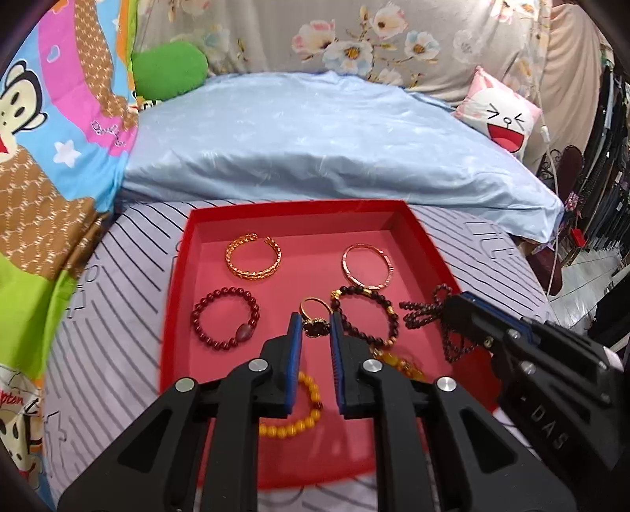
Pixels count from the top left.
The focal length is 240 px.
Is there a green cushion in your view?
Yes, there is.

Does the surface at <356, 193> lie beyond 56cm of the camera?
No.

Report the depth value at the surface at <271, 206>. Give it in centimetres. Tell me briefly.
Maybe 24.4cm.

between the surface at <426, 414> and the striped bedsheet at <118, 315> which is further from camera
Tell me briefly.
Probably the striped bedsheet at <118, 315>.

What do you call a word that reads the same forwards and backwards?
A palindrome.

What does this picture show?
It shows my black two-fingered gripper over a red tray of bracelets and other jewellery, with bedding and cushions behind it.

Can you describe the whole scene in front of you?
My black gripper is reaching over a red tray that holds bracelets, bangles and a ring, set on a white surface with dark wavy stripes. Behind it are a light blue cloth, a green cushion, a pillow with a cartoon face and a floral fabric. A colourful cartoon-print cloth hangs on the left, and clothes hang on the right.

